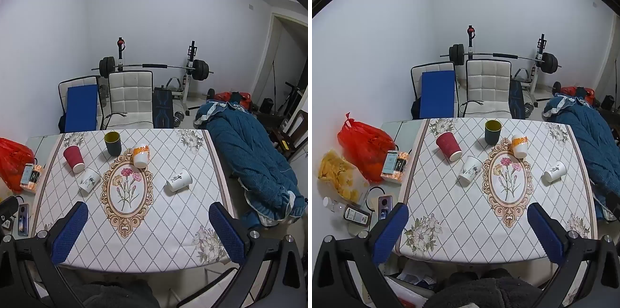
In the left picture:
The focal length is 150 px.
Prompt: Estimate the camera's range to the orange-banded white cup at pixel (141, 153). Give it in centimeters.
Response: 62.3 cm

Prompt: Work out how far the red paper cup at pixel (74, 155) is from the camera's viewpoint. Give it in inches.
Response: 23.3 in

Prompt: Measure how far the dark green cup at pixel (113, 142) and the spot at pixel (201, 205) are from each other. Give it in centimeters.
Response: 45.5 cm

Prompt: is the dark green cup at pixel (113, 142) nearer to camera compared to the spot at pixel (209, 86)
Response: yes

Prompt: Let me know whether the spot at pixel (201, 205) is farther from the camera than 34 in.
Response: no

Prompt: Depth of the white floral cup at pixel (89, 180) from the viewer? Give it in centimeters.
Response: 53.8 cm

